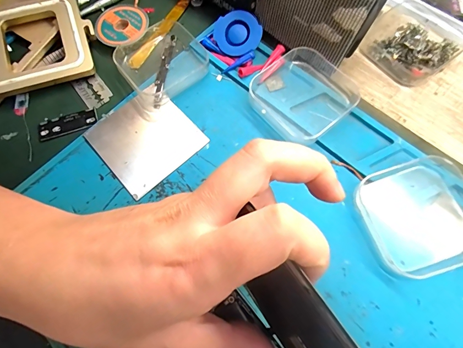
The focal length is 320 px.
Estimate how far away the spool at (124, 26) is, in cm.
26.8
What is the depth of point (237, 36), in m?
0.246
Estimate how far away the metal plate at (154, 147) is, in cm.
23.2
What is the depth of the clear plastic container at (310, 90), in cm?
23.1
